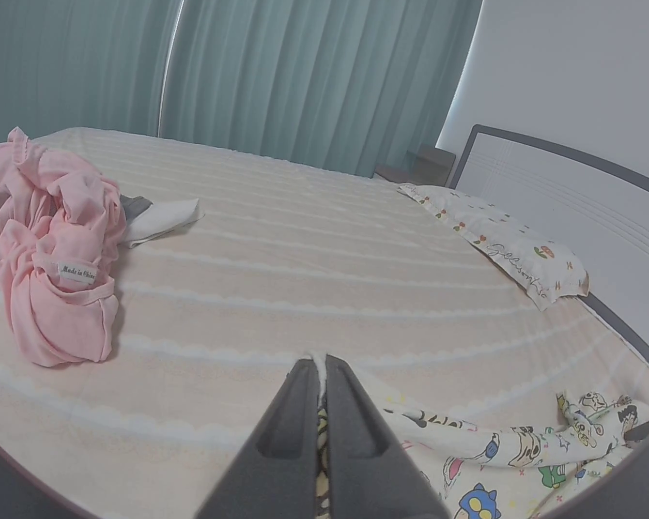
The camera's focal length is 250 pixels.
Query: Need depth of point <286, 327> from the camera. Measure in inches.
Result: 10.9 inches
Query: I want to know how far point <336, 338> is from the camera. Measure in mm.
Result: 284 millimetres
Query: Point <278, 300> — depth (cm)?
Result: 31.0 centimetres
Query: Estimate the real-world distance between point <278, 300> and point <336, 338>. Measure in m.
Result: 0.085 metres
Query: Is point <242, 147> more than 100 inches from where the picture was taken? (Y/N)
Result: N
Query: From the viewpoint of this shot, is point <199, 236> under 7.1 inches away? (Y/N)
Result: N
